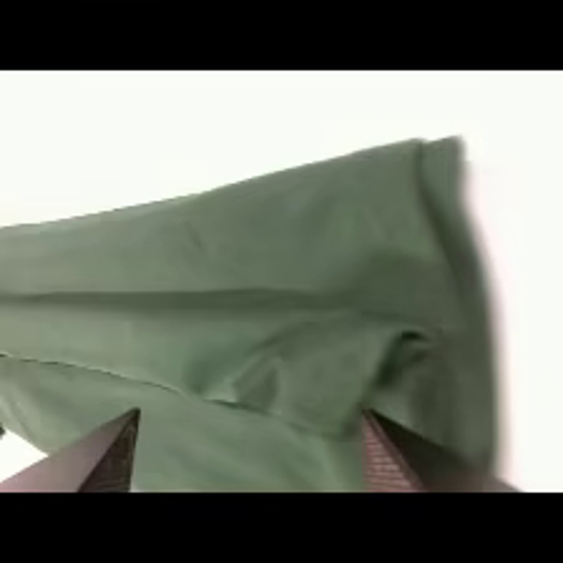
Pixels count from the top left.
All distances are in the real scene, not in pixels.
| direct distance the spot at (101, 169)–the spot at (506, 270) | 19.9 centimeters |
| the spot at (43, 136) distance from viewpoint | 31.3 centimeters |
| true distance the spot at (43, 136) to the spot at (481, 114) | 23.8 centimeters |
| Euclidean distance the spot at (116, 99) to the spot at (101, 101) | 1.3 centimeters |
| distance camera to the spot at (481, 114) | 15.4 centimeters |
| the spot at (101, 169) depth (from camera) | 28.7 centimeters |
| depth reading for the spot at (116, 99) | 25.8 centimeters |
